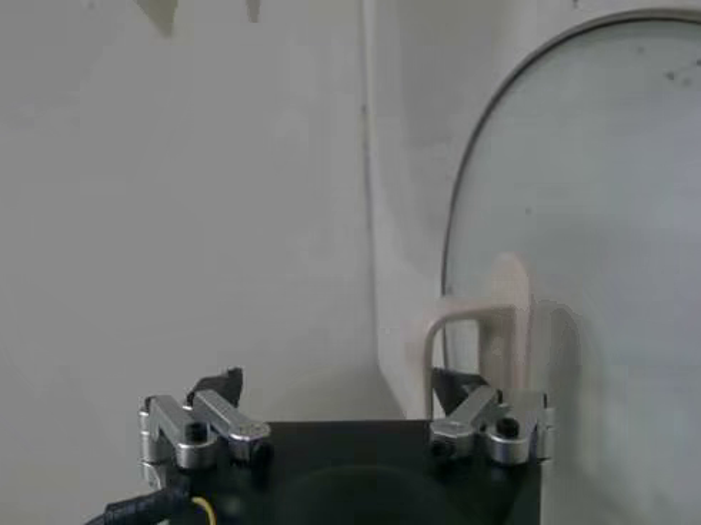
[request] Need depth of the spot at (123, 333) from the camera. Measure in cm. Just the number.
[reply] 59.8
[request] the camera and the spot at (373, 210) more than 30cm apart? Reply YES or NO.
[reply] YES
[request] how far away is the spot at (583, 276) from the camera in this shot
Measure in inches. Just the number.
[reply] 8.0
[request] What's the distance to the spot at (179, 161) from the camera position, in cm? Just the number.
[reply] 56.8
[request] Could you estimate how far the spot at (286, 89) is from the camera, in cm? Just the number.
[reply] 57.2
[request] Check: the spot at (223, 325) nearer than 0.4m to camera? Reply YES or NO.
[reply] NO
